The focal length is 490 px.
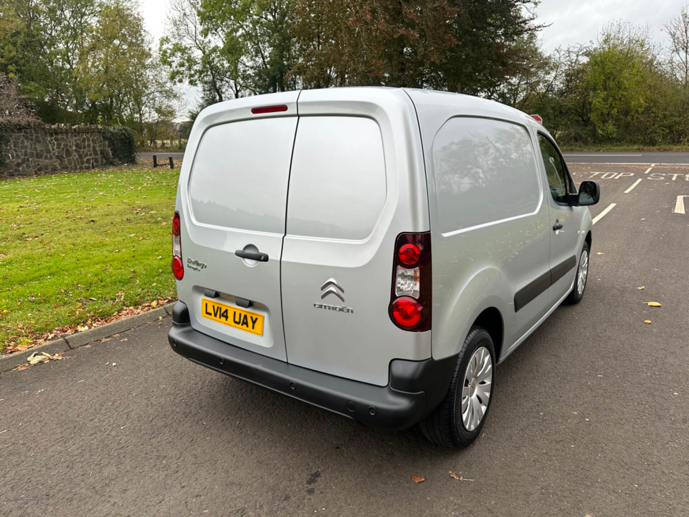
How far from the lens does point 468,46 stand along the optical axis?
20.0 metres

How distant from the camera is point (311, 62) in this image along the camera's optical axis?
19.8 meters

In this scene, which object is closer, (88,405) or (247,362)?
(247,362)

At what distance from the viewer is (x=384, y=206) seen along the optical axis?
230cm

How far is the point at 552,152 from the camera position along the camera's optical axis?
416 centimetres

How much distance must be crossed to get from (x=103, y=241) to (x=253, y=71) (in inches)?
1484

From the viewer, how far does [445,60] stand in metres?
19.8

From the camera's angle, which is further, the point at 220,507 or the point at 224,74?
the point at 224,74

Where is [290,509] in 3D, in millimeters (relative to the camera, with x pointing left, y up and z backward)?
(262, -1217, -2385)

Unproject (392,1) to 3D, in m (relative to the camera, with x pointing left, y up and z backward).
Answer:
(-1.66, 8.95, -17.16)

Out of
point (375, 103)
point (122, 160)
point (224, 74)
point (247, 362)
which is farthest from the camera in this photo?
point (224, 74)

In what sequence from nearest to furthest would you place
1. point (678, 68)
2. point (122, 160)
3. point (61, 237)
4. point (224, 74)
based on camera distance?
1. point (61, 237)
2. point (122, 160)
3. point (678, 68)
4. point (224, 74)

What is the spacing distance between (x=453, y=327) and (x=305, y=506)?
3.74ft

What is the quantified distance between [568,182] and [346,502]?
339 centimetres

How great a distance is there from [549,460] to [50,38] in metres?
48.3

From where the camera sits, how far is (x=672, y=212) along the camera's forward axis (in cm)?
1106

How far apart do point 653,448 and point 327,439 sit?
73.0 inches

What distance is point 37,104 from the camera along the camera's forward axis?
1554 inches

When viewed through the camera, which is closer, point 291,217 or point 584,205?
point 291,217

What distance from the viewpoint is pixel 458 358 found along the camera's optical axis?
8.46 ft

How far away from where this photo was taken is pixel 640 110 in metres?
32.6

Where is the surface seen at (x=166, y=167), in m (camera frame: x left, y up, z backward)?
(8.49, 4.35, -23.44)

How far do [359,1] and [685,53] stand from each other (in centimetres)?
3046
